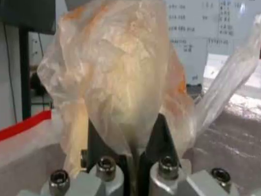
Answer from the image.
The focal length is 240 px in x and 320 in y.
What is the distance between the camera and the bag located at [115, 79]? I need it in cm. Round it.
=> 12 centimeters.
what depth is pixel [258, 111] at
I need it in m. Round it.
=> 0.26 meters, roughly.
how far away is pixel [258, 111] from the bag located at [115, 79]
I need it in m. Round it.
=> About 0.20 meters.
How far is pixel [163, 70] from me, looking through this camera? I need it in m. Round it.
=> 0.13 meters, roughly.
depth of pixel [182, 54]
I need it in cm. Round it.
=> The depth is 286 centimeters.
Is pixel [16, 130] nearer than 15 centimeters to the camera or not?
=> No
